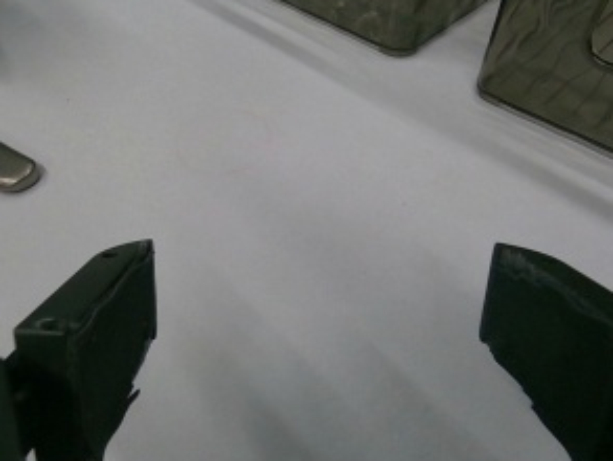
Next, the distance between the spot at pixel (442, 436) and the spot at pixel (459, 13). Use centimetres. No need to be exact. Reply in plain English.
Answer: Measured point to point, the spot at pixel (442, 436) and the spot at pixel (459, 13) are 20 cm apart.
distance camera the spot at pixel (486, 183)
Use centimetres. No need to be exact. Reply in plain English.
Answer: The spot at pixel (486, 183) appears at a camera distance of 17 cm.
which one is more distant the spot at pixel (513, 369) or the spot at pixel (442, 436)
Reply in plain English.
Answer: For the spot at pixel (513, 369) versus the spot at pixel (442, 436), the deeper object is the spot at pixel (442, 436).
Determine whether the spot at pixel (231, 246) is positioned at a distance of less than 7 cm from the camera. Reply YES or NO.
Answer: NO.
